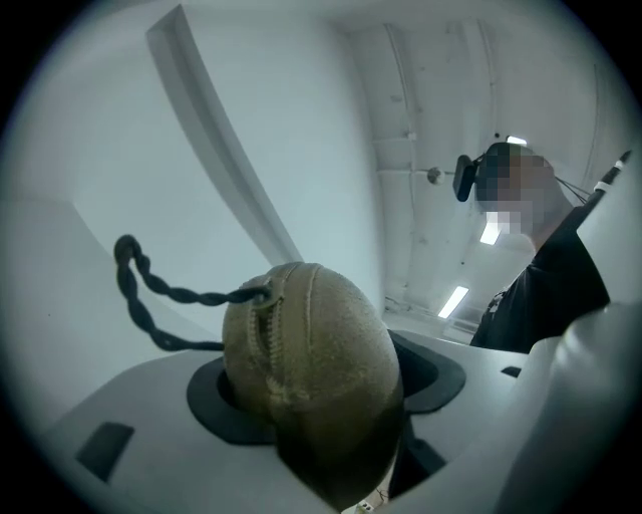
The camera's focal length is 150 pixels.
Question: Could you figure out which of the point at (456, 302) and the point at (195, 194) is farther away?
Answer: The point at (456, 302)

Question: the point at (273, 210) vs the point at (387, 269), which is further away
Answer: The point at (387, 269)

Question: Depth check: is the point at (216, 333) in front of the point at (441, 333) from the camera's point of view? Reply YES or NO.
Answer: YES

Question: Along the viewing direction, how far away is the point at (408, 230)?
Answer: 2.29 m

